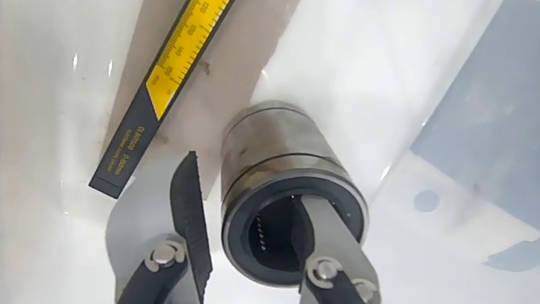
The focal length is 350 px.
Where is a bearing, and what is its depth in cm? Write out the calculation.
Pixel: (284, 151)
Edge pixels: (220, 230), (335, 154)
Span in the image = √((335 - 220)² + (230 - 154)²) = 138 px
True span ≈ 5.0 cm
Distance from the camera = focal length · true span / span in the image = 350 · 5.0 / 138 = 12.7 cm
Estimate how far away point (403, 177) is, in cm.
18.9
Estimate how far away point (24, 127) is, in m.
0.16
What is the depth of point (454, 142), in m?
0.16
